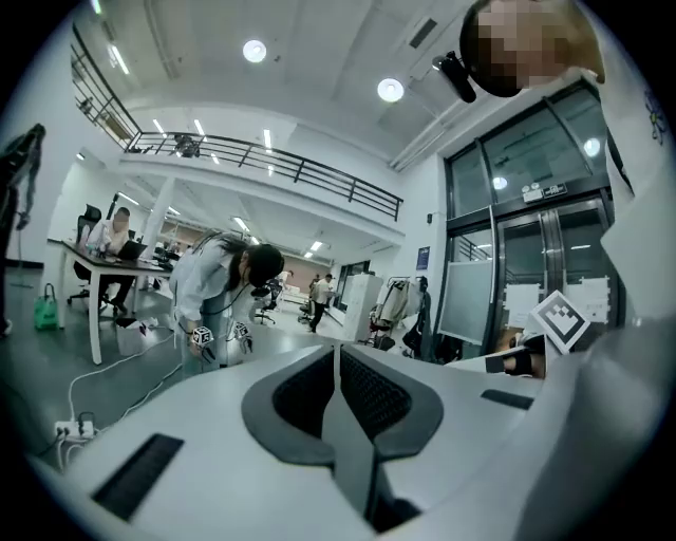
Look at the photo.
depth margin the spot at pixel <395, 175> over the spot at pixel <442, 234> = 1.34m
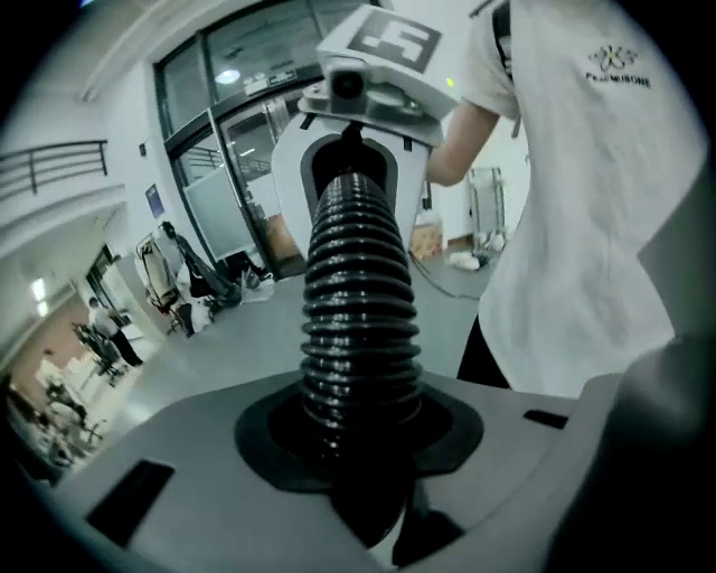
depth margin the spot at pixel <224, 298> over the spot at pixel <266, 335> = 0.53m
